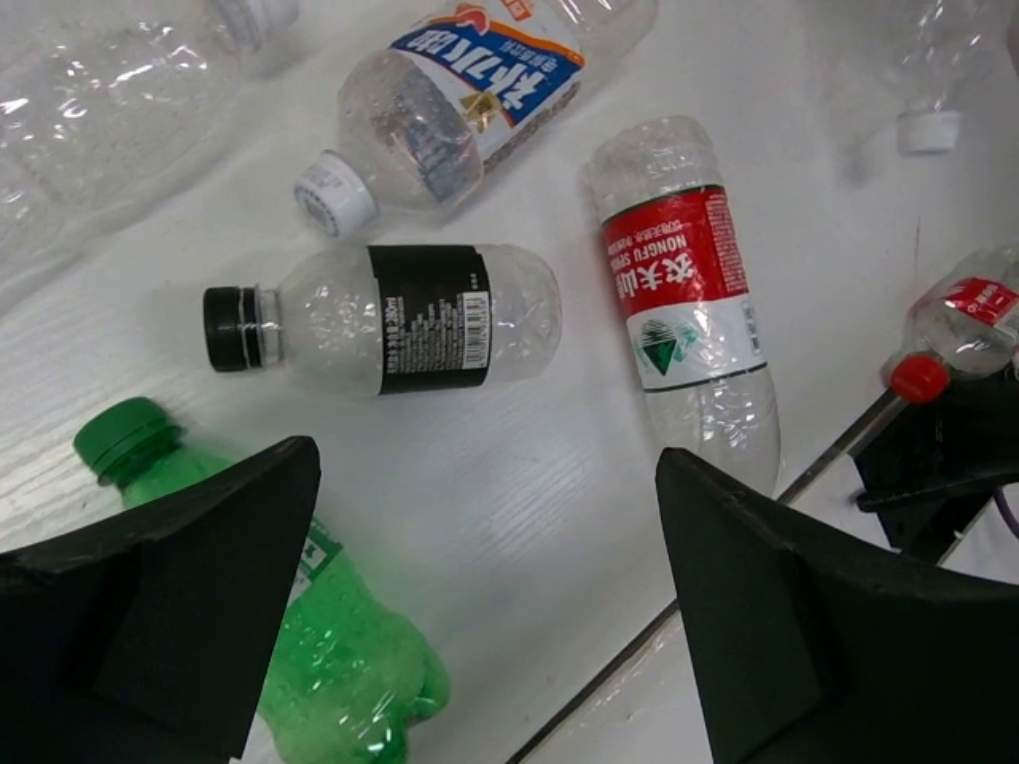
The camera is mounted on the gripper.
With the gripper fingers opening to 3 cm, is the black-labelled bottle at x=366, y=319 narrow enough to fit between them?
no
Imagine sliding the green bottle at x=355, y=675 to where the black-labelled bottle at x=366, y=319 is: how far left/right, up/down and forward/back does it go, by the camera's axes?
0.0 cm to the right; 12.0 cm up; 1.6 cm forward
